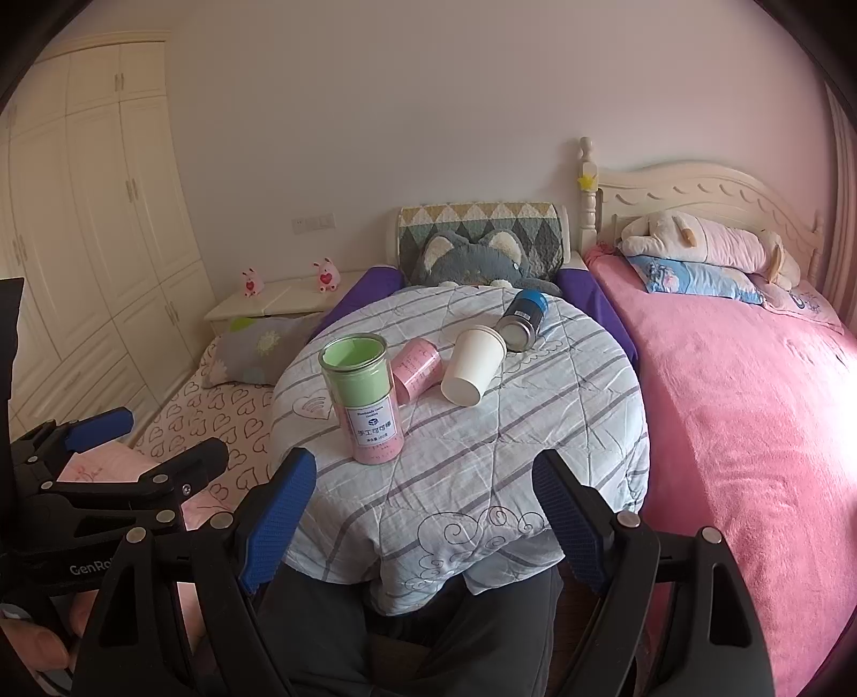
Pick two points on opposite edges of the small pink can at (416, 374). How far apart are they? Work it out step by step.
Actual size: about 6.5 cm
Edges: (403, 346), (424, 391)
Size in pixels = sqrt((424 - 403)^2 + (391 - 346)^2) = 50 px
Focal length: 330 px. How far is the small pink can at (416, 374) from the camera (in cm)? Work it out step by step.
Distance = focal length * actual size / size in pixels = 330 * 6.5 / 50 = 42.9 cm
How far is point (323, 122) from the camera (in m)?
1.20
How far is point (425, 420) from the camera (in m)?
0.41
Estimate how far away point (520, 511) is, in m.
0.29
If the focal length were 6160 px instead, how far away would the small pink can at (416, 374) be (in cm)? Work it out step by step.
Distance = focal length * actual size / size in pixels = 6160 * 6.5 / 50 = 800.8 cm
